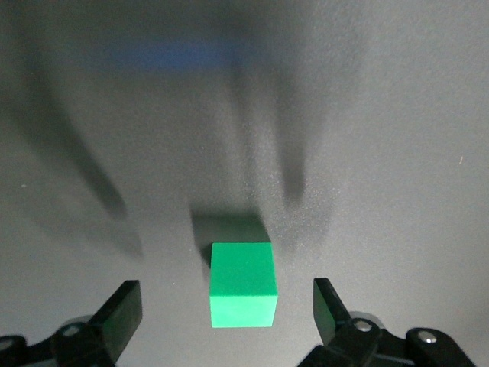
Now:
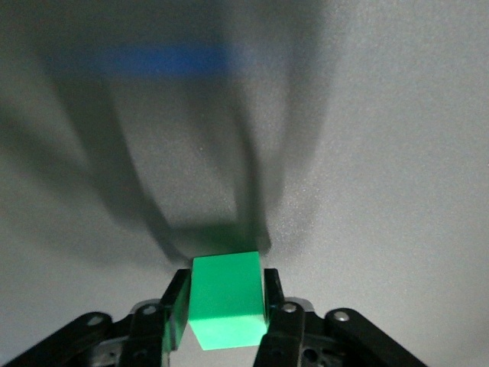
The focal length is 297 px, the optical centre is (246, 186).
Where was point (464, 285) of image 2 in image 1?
[452, 279]
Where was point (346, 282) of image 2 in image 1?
[343, 272]
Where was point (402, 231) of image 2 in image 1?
[396, 226]
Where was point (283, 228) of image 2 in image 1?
[288, 219]
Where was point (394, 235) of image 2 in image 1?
[389, 230]
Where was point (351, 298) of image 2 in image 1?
[348, 287]
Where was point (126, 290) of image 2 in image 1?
[142, 272]
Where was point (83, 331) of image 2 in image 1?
on the gripper
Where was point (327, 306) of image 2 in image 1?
hidden
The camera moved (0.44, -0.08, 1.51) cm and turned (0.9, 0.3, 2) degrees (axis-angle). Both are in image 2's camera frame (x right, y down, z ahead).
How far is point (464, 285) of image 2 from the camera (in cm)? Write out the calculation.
Same point in image 1: (452, 279)
Lens distortion: small
Corrected for the turn = (452, 279) rotated by (-0.9, -0.3, -2) degrees = (454, 277)
Disparity in x = 454 − 464 = -10 px
Pixels from centre = 454 − 246 = 208 px
Depth = (focal length × move right − pixels from centre × move ahead) / disparity = (297 × 0.44 − 208 × 1.51) / (-10) = (130.68 − 314.08) / (-10) = -183.4 / (-10) = 18.3 cm
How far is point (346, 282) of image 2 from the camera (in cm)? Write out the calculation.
Same point in image 1: (343, 272)
Lens distortion: small
Corrected for the turn = (343, 272) rotated by (-0.9, -0.3, -2) degrees = (345, 273)
Disparity in y = 273 − 282 = -9 px, too small to triangulate
Estimated depth ≈ 17.7 cm
